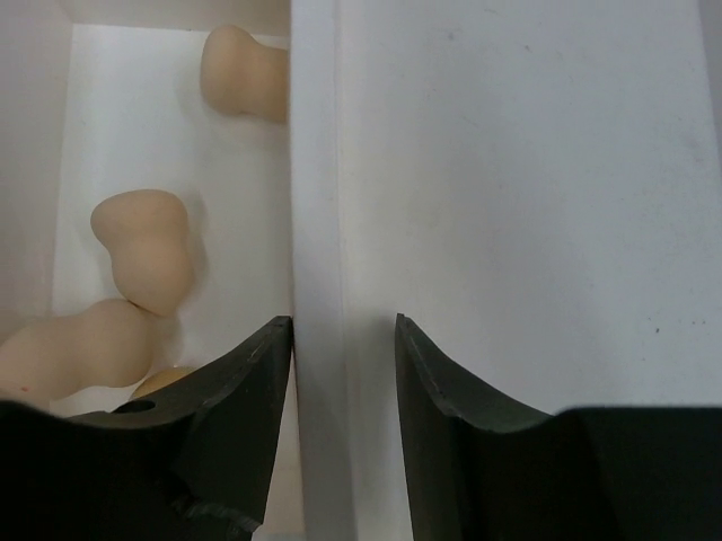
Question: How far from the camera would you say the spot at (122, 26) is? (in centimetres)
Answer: About 22.6 centimetres

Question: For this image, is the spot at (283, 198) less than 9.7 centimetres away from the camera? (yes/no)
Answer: No

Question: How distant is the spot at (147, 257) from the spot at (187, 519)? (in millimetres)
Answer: About 144 millimetres

